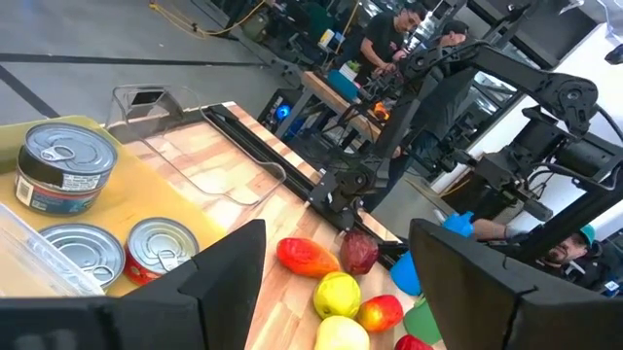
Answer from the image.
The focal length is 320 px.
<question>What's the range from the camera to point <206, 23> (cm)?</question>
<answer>~436.2 centimetres</answer>
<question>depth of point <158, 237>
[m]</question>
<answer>~0.388 metres</answer>
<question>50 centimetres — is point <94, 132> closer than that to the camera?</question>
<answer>Yep</answer>
